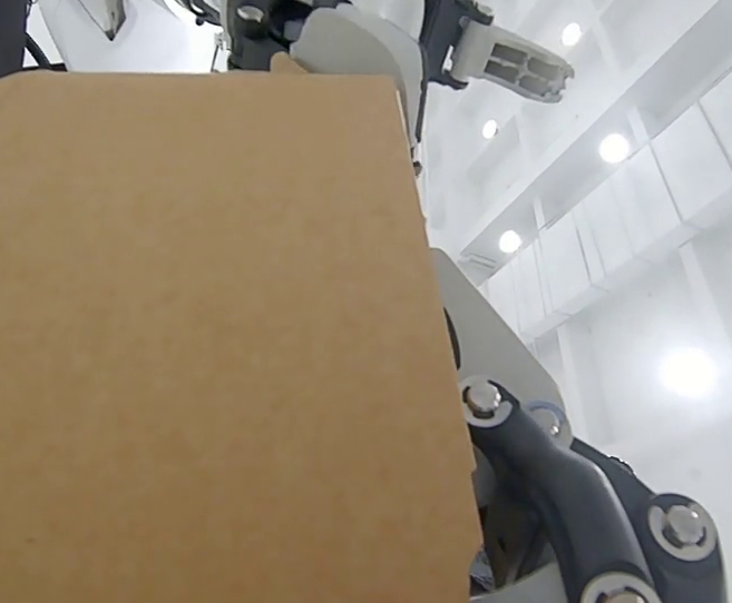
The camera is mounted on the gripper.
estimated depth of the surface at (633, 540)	0.07 meters
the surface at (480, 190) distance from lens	6.81 meters
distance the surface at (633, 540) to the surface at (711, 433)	4.56 meters
